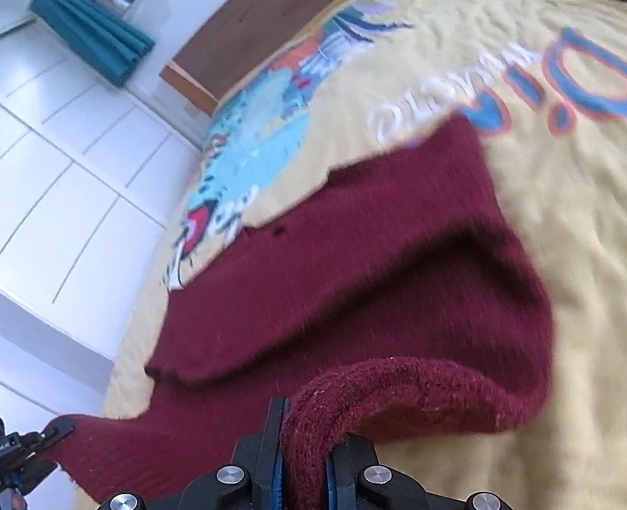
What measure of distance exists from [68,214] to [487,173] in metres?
1.50

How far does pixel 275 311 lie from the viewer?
0.33 meters

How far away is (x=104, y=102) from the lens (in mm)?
1611

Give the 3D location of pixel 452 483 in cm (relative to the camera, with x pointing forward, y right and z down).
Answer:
(15.2, 7.9, 12.3)

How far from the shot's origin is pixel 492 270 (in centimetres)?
20.8

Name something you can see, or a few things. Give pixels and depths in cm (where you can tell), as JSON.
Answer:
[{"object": "bedspread", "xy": [626, 266]}, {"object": "sweater", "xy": [371, 278], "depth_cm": 25.9}]

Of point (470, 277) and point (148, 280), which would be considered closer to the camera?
point (470, 277)

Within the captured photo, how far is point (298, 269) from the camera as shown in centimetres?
35.0

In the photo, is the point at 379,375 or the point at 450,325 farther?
the point at 450,325

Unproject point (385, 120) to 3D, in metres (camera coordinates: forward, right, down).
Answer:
(0.471, 0.102, -0.196)

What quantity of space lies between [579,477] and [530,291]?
4.36 inches

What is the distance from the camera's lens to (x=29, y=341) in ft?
3.78

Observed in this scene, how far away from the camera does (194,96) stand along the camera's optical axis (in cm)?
176.3

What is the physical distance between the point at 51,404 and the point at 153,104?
179.8 centimetres

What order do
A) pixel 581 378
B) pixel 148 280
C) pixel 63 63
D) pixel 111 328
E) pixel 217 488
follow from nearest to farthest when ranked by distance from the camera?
1. pixel 217 488
2. pixel 581 378
3. pixel 148 280
4. pixel 111 328
5. pixel 63 63

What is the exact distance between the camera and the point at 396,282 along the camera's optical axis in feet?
0.85

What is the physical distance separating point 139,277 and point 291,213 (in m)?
1.17

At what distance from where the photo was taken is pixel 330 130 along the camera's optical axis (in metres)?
0.59
